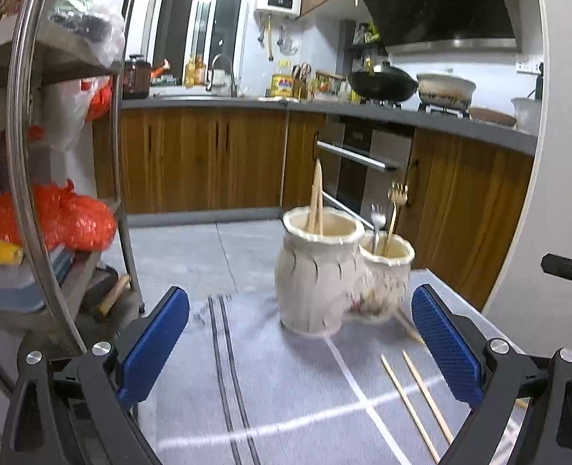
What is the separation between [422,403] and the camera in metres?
0.221

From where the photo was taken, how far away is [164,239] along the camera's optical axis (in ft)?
5.009

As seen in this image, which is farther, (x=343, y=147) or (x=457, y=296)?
(x=343, y=147)

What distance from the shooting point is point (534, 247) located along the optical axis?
336 millimetres

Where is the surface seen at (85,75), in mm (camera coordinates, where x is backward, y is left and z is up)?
(-559, 599, 441)

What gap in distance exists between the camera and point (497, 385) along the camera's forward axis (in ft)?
0.156

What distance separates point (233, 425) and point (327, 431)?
0.270 feet

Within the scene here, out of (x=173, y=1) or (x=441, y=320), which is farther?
(x=173, y=1)

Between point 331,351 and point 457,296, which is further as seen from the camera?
point 457,296

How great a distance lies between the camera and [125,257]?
34.02 inches

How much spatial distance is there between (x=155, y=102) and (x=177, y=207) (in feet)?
2.145

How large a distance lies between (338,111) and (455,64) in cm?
70.9

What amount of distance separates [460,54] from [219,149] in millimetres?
1447

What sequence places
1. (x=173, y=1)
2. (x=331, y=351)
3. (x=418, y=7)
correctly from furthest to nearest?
1. (x=173, y=1)
2. (x=418, y=7)
3. (x=331, y=351)

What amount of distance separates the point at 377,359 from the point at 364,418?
0.083 metres

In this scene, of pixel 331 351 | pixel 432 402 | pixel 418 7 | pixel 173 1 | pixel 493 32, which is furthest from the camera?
pixel 173 1

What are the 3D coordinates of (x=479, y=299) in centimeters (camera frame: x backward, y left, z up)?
(-55.5, -47.3, -17.5)

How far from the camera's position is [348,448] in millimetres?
183

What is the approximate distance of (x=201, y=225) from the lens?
1746 millimetres

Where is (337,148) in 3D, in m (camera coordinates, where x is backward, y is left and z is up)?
(-1.076, -0.206, 0.339)

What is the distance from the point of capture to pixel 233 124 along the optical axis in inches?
60.69

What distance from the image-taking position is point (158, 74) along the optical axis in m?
1.751

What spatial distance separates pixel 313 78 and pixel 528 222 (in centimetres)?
187.4
